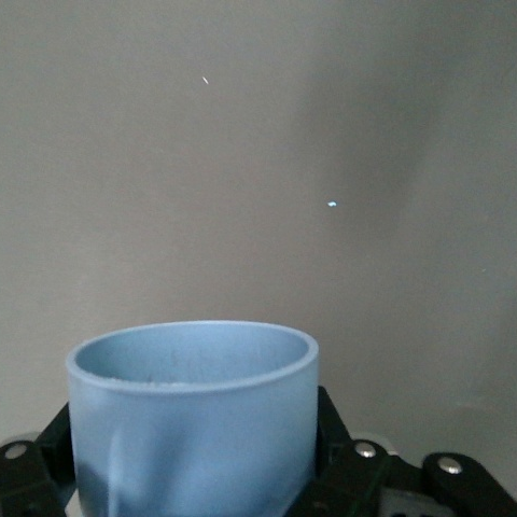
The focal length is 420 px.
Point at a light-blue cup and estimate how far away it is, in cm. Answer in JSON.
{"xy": [193, 414], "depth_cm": 9.6}
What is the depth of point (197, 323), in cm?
16.3
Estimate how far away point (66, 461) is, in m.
0.123
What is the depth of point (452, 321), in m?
0.426
